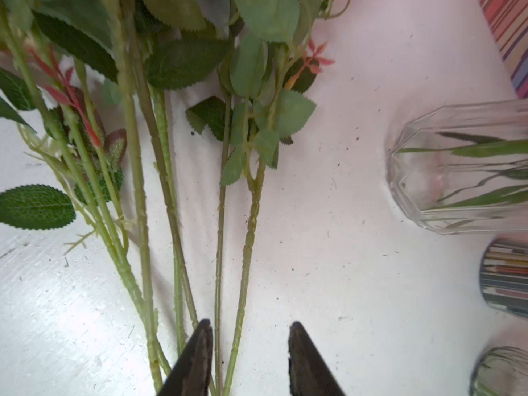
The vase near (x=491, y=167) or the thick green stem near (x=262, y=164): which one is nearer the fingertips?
The thick green stem sits closer.

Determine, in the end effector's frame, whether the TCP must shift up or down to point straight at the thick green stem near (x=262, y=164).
It's up in the gripper's frame.

